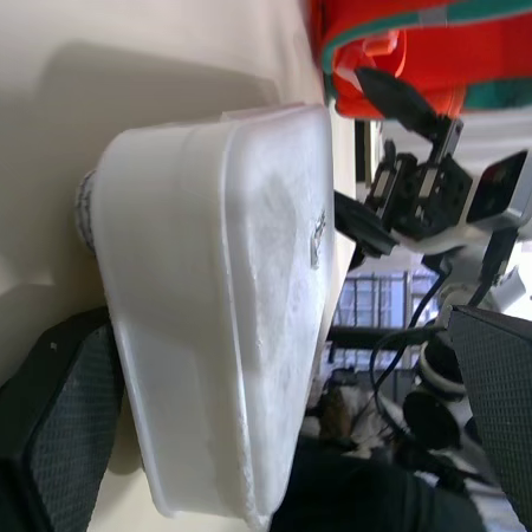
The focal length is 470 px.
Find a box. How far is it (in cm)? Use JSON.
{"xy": [220, 296], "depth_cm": 6.9}
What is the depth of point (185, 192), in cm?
6.6
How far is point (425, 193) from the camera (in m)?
0.30
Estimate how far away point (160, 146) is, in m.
0.07
